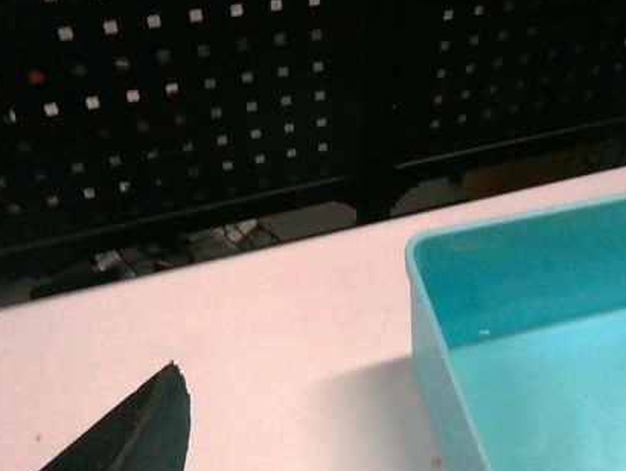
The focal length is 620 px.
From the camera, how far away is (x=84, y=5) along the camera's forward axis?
548mm

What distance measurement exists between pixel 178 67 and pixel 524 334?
0.42m

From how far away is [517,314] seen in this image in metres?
0.34

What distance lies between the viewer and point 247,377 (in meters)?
0.36

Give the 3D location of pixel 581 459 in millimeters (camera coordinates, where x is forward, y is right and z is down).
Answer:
(307, 141, 119)

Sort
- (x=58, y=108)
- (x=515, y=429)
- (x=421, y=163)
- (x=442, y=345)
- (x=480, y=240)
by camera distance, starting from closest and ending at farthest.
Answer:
(x=442, y=345) < (x=480, y=240) < (x=515, y=429) < (x=58, y=108) < (x=421, y=163)

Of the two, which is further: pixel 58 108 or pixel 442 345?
pixel 58 108

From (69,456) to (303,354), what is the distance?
29.1cm

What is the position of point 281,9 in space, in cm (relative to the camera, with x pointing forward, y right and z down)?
(59.3, -2.9, -21.2)

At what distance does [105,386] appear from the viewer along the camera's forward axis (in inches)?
14.15

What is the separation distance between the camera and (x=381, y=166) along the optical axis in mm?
759

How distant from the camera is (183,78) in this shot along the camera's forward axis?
62.1 centimetres

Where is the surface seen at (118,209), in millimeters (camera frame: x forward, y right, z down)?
(697, -207, -27)

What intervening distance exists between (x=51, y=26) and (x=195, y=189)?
22.0 cm

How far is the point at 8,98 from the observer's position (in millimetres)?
590

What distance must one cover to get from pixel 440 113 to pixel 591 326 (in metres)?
0.43

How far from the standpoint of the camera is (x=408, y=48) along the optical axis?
65.7 centimetres

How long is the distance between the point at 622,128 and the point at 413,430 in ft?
2.22

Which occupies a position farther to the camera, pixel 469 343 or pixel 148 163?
pixel 148 163

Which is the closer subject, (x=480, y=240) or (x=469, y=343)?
(x=480, y=240)

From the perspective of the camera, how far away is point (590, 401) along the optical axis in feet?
1.08

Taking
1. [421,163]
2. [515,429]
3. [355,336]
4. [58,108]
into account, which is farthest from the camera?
[421,163]

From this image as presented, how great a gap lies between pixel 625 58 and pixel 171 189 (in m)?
0.58
